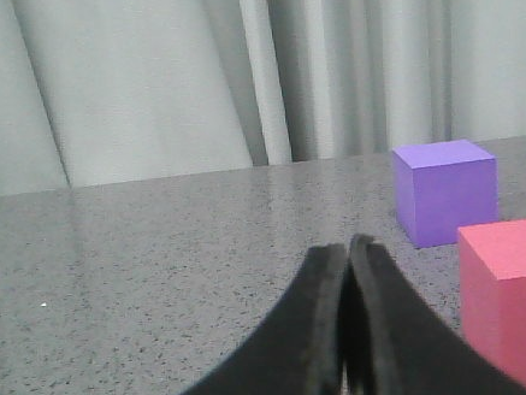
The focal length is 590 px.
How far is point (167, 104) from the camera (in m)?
0.65
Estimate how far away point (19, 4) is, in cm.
61.0
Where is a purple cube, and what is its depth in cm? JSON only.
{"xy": [447, 178], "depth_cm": 41.0}
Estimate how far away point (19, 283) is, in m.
0.42
